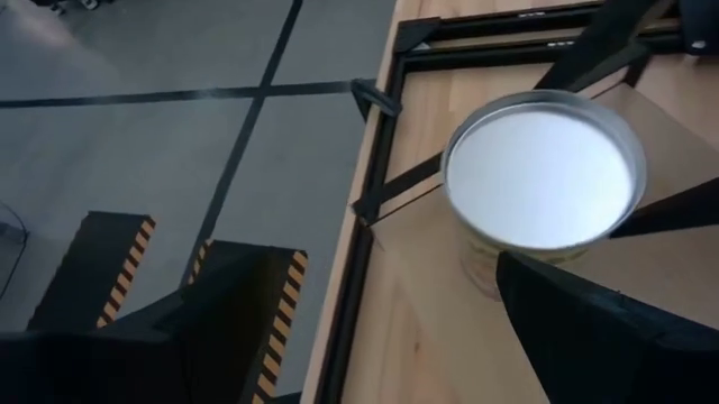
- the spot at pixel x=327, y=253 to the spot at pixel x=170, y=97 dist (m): 1.44
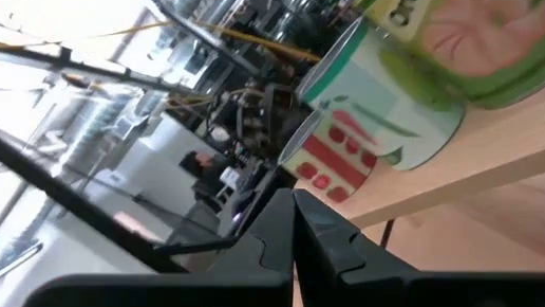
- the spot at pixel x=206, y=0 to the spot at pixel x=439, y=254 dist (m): 5.11
